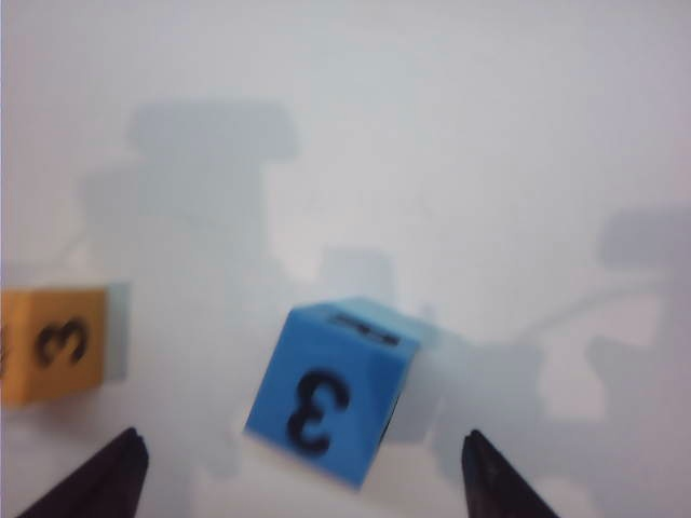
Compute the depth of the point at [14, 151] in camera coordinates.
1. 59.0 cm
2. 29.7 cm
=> 2.
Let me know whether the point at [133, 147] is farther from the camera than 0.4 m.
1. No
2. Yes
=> 1.
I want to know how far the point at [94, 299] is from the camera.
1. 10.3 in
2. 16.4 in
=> 1.
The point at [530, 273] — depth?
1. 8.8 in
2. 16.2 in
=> 1.
